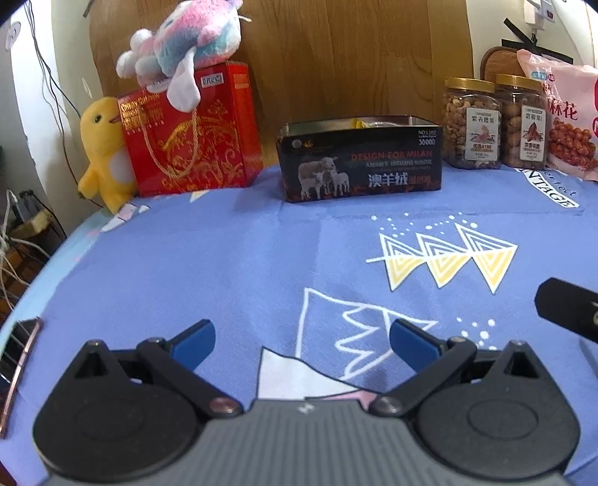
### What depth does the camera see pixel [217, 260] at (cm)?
25.7 cm

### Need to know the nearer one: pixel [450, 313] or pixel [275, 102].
Pixel [450, 313]

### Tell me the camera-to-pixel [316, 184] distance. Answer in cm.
32.7 cm

